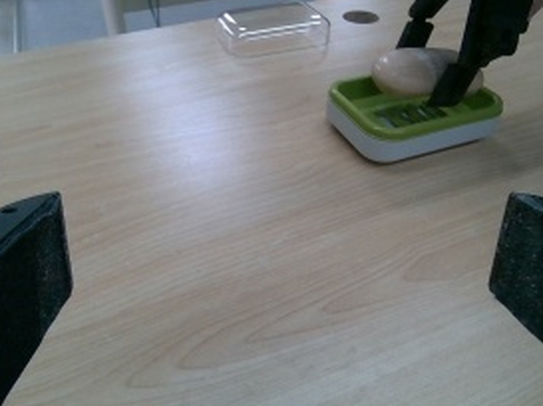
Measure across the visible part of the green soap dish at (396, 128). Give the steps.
Actual size ≈ 13.5 cm
Edges: (329, 114), (491, 131)
Size in pixels = sqrt((491 - 329)^2 + (131 - 114)^2) = 163 px
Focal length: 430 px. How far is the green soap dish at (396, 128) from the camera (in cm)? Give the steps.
Depth = focal length * actual size / size in pixels = 430 * 13.5 / 163 = 35.6 cm
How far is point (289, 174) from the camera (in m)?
0.353
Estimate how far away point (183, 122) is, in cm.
41.6
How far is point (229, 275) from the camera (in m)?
0.279
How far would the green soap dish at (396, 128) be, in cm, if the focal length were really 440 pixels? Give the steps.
Depth = focal length * actual size / size in pixels = 440 * 13.5 / 163 = 36.4 cm
